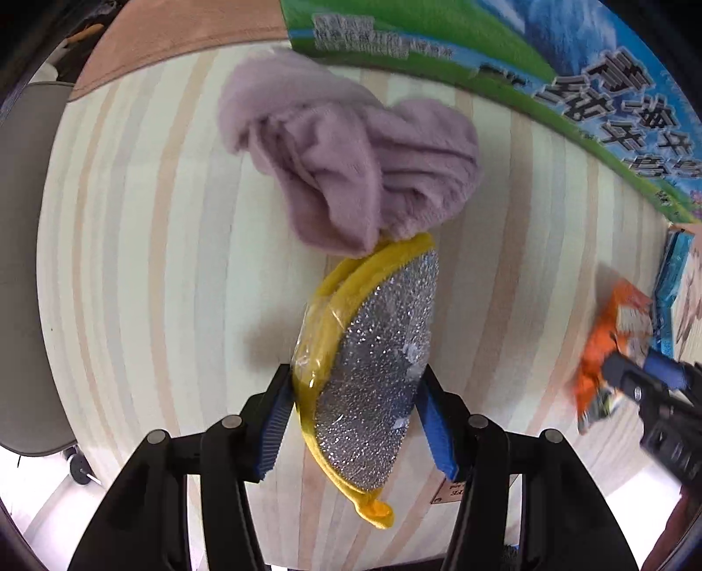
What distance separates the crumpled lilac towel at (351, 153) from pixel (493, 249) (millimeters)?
77 millimetres.

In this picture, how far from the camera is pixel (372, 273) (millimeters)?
85 millimetres.

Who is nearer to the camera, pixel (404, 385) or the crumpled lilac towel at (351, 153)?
The crumpled lilac towel at (351, 153).

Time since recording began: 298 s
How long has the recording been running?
It has been running for 298 seconds.

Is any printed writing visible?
Yes, there is.

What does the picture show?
A black gripper with blue pads reaches around a sparkly silver item with yellow edging on a striped surface, near a crumpled lilac cloth, a green and blue box and an orange packet.

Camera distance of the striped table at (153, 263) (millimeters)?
105 millimetres.

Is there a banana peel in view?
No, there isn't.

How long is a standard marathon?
About 42.2 kilometres.

